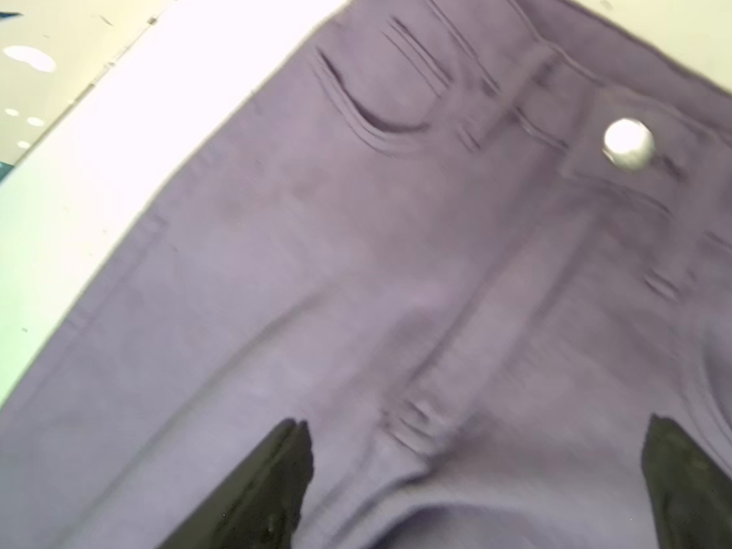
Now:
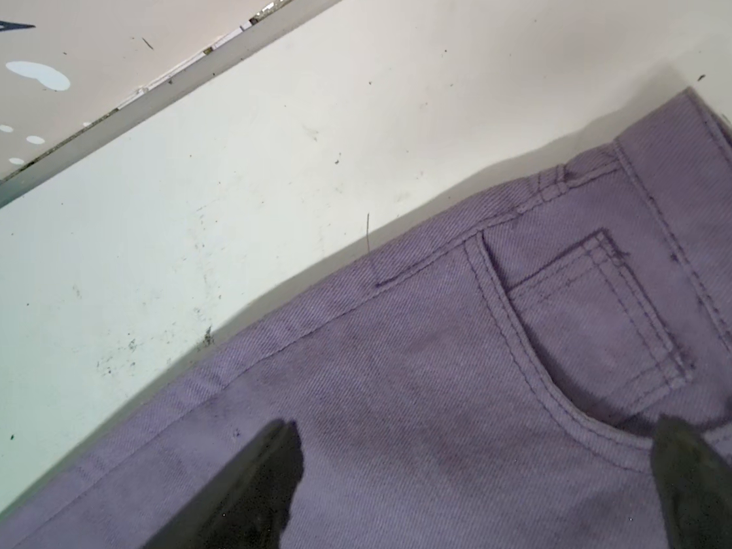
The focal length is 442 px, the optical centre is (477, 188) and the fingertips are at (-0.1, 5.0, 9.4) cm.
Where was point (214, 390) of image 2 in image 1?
[157, 228]
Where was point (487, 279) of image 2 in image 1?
[326, 78]
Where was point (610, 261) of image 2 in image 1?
[400, 36]
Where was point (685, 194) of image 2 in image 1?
out of view
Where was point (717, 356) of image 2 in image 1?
[463, 62]
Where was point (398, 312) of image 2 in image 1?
[273, 125]
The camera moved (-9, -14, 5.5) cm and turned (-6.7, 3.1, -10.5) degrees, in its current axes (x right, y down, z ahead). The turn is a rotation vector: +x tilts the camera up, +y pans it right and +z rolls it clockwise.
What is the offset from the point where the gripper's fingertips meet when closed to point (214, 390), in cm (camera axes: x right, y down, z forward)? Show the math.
Same point in image 1: (157, 228)
Lens distortion: small
Without the rotation = (157, 228) rotated by (6.7, -3.1, 10.5) degrees = (120, 113)
Parallax in y = 113 − 390 = -277 px
Pixels from centre = 113 − 188 = -75 px
Depth = (focal length × move down − pixels from centre × move ahead) ÷ parallax = (442 × (-14) − (-75) × 5.5) ÷ (-277) = (-6188 − (-412.5)) ÷ (-277) = -5775.5 ÷ (-277) = 20.9 cm
Right of the camera ≈ -12.5 cm
Down from the camera ≈ 9.0 cm
From the fingertips = (right, down, depth) − fingertips = (-12.5, 9.0, 20.9) − (-0.1, 5.0, 9.4) = (-12.4, 4.0, 11.5) cm
Between the fingers? no
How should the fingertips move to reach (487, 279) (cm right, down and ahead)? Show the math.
Same point in image 1: (326, 78)
Lens distortion: small
Without the rotation = (326, 78) rotated by (6.7, -3.1, 10.5) degrees = (321, -11)
Parallax in y = -11 − 279 = -290 px
Pixels from centre = -11 − 188 = -199 px
Depth = (focal length × move down − pixels from centre × move ahead) ÷ parallax = (442 × (-14) − (-199) × 5.5) ÷ (-290) = (-6188 − (-1094.5)) ÷ (-290) = -5093.5 ÷ (-290) = 17.6 cm
Right of the camera ≈ 0.4 cm
Down from the camera ≈ 3.4 cm
From the fingertips = (right, down, depth) − fingertips = (0.4, 3.4, 17.6) − (-0.1, 5.0, 9.4) = (0.5, -1.6, 8.2) cm
Between the fingers? no
